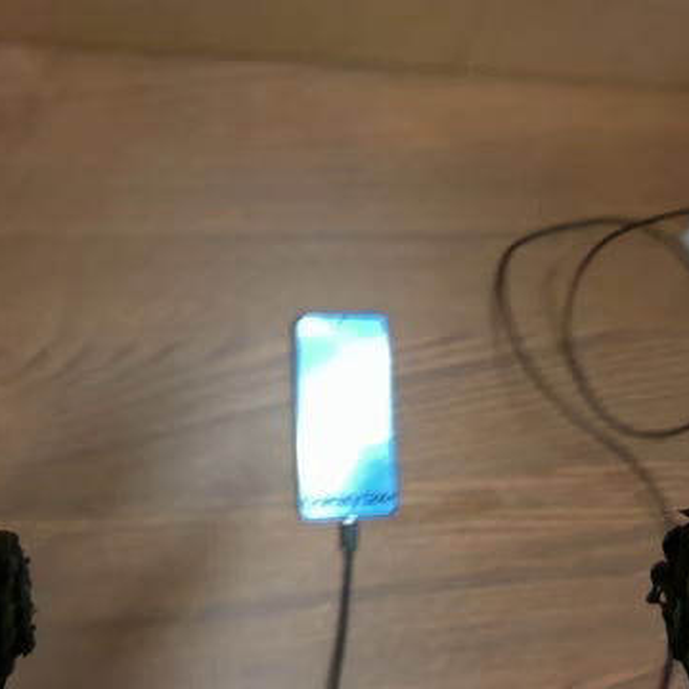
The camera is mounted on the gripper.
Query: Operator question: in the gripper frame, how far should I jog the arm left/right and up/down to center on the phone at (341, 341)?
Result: right: 1.0 centimeters and down: 14.4 centimeters
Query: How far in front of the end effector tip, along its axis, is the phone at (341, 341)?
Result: 37.8 centimeters
